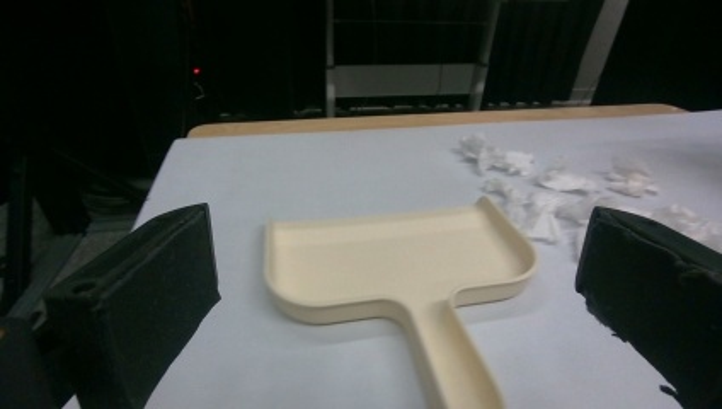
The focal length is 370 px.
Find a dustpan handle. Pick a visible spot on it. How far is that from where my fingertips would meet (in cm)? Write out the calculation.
Where the fingertips would meet: at (392, 229), depth ≈ 11.4 cm
Dustpan handle: at (460, 385), depth ≈ 18.0 cm
Ahead = object depth − fingertip depth = 18.0 − 11.4 = 6.6 cm
Right of the fingertips ≈ 3.9 cm
Down from the fingertips ≈ 8.1 cm
Straight-line distance = √(ahead² + right² + down²) = √(6.6² + 3.9² + 8.1²) = 11.2 cm
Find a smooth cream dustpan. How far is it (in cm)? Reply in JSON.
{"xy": [397, 268], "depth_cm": 24.9}
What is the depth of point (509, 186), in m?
0.346
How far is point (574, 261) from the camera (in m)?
0.262
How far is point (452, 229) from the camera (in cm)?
28.7
